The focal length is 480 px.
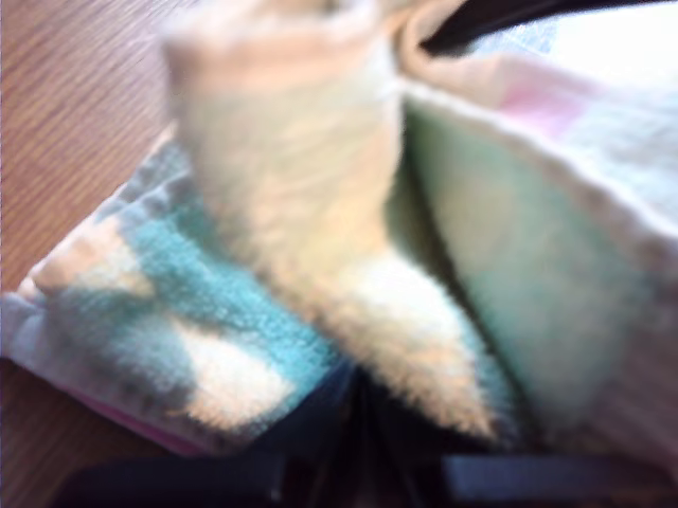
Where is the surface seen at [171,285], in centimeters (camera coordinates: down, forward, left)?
(0.6, 11.8, 4.3)

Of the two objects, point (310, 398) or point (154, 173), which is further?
point (154, 173)

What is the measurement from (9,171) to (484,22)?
0.125 metres

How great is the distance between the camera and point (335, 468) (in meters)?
0.089

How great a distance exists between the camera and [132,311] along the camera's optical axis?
0.113 meters

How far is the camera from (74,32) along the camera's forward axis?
0.152 meters

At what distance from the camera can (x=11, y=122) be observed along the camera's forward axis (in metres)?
0.131

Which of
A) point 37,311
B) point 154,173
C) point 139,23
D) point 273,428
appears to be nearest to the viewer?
point 273,428

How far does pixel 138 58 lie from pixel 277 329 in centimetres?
10.6

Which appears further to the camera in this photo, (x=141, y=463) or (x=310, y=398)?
(x=310, y=398)

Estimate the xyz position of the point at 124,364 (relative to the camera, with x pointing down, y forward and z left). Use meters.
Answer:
(0.023, 0.107, 0.049)

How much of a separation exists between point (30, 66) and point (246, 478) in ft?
0.472

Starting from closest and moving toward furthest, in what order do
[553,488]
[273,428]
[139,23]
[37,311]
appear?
1. [553,488]
2. [273,428]
3. [37,311]
4. [139,23]

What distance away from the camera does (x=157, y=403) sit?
4.13 inches

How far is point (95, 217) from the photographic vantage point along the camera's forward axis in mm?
127

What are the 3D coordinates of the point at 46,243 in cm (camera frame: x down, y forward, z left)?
(-0.4, 12.1, 7.5)

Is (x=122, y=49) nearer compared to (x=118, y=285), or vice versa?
(x=118, y=285)

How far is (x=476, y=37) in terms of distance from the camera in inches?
4.46

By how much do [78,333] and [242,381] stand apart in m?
0.038

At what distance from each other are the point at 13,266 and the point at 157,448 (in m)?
0.056

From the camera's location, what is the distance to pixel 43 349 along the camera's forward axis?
107mm

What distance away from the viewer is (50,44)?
0.481ft

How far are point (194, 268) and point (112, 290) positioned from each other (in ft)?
0.063
